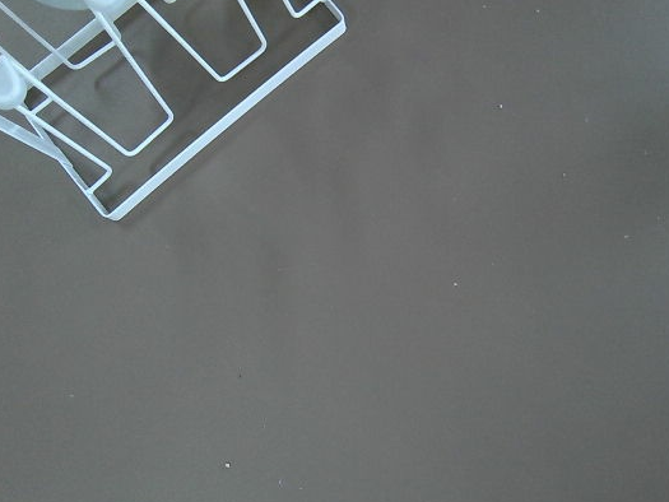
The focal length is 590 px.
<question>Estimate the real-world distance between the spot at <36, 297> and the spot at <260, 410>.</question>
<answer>187 millimeters</answer>
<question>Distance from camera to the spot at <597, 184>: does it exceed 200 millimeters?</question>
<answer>yes</answer>
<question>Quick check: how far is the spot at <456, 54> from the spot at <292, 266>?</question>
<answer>196 millimeters</answer>
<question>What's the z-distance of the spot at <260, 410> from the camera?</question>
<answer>413 millimeters</answer>
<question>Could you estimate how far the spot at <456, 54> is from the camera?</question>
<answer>434 millimeters</answer>
